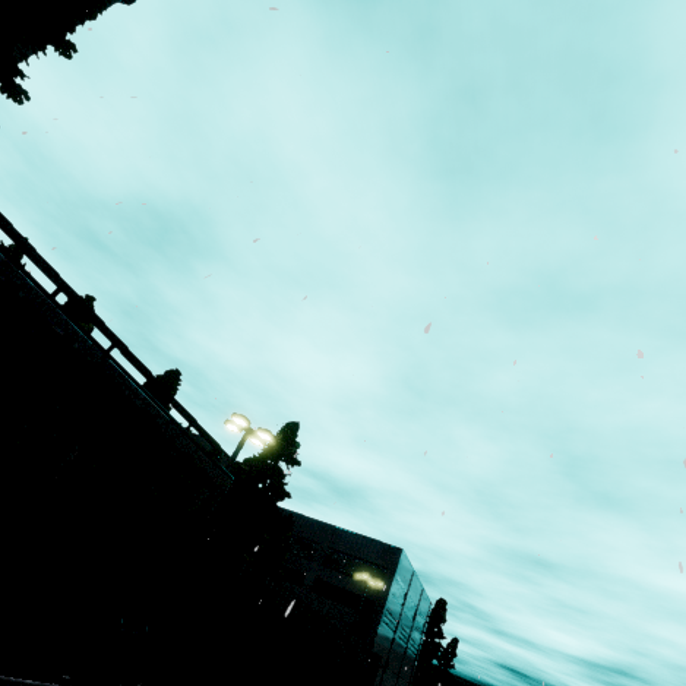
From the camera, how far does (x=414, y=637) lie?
60.0m

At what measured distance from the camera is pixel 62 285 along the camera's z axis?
541 centimetres

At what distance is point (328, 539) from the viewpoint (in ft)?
169

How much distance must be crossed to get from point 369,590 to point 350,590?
1.99 meters

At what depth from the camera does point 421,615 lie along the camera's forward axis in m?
62.1

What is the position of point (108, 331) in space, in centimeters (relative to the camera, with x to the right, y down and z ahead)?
(-292, -11, 600)

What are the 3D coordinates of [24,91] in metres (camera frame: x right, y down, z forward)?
(-9.61, -7.55, 14.66)

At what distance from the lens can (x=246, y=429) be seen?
21097mm

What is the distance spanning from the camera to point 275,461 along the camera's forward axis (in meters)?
30.7

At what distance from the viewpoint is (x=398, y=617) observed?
51506 millimetres

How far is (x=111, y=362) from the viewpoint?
18.0ft

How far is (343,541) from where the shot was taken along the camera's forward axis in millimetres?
50934

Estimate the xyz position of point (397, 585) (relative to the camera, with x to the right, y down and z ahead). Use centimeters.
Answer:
(596, 2625, 4960)
